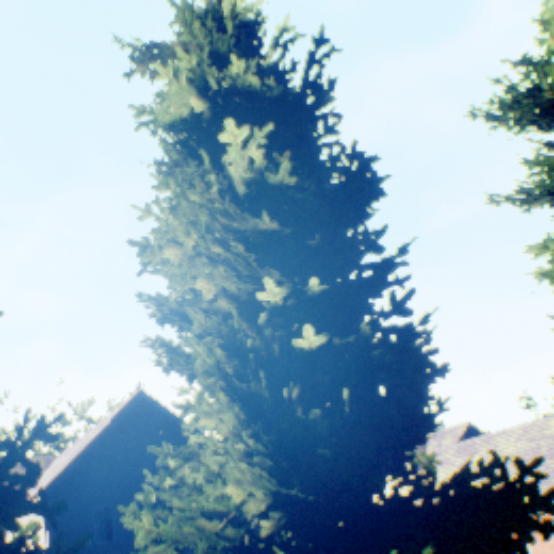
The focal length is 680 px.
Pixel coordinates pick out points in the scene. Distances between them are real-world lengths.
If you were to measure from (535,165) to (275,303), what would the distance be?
33.0 ft

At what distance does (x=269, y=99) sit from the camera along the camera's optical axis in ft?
33.1

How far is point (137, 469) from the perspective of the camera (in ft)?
104

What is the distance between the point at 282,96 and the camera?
10.2 m

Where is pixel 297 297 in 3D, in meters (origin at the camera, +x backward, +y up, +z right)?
(-8.65, -0.26, 0.20)

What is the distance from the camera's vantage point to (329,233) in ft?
32.4

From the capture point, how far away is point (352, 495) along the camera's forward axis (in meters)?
8.52

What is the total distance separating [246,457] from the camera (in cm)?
852

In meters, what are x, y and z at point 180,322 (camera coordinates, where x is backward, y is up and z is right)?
(-9.47, -0.65, -1.37)

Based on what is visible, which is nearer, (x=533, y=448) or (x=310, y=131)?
(x=310, y=131)

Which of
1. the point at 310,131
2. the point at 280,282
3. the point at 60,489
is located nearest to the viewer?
the point at 280,282

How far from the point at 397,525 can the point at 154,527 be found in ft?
11.6

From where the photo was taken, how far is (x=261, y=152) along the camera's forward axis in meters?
9.70

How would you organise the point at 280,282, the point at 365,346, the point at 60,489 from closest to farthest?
1. the point at 365,346
2. the point at 280,282
3. the point at 60,489

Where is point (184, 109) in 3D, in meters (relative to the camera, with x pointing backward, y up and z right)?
(-10.42, 2.56, -1.44)

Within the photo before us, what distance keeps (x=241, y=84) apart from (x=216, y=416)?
491 centimetres

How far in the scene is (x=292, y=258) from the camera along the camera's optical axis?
9.52m

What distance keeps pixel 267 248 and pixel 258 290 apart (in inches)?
23.2

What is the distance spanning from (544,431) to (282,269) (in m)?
32.0

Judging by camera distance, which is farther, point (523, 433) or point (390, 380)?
point (523, 433)

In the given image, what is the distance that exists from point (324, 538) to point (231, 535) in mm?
1339

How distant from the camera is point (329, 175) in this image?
10465mm
